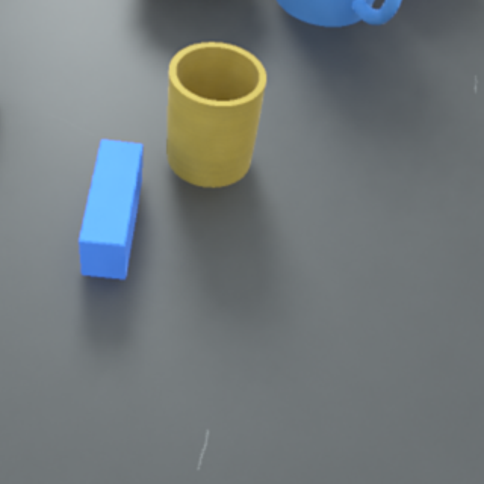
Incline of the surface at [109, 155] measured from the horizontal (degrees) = 0
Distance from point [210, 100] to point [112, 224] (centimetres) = 8.4
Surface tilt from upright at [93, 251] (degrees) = 0
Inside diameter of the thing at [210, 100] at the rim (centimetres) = 4.6
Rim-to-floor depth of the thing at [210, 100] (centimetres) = 6.0
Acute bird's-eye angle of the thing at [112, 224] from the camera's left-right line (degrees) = 87
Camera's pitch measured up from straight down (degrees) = 40
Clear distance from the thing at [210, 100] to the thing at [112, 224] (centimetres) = 1.9
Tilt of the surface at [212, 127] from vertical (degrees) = 0
